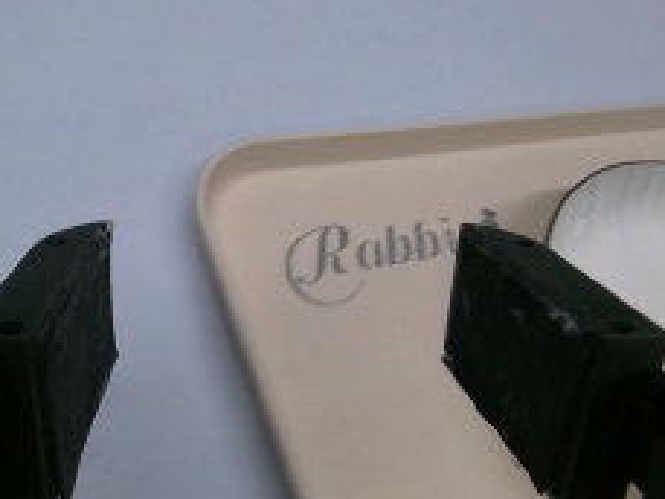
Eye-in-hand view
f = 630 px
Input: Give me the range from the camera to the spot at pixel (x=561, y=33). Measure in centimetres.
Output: The distance between the camera and the spot at pixel (x=561, y=33) comes out to 38.7 cm.
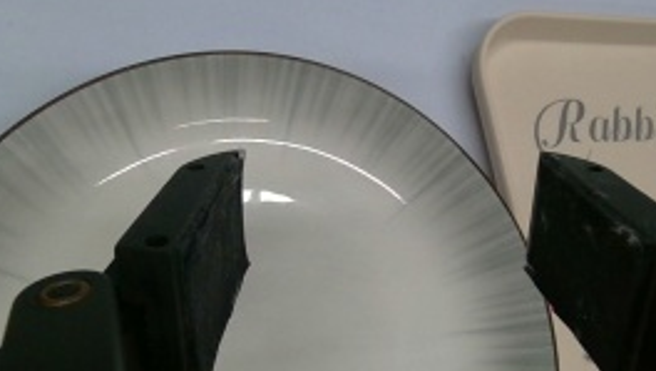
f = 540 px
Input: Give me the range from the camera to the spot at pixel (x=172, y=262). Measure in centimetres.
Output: The distance between the camera and the spot at pixel (x=172, y=262) comes out to 7.1 cm.
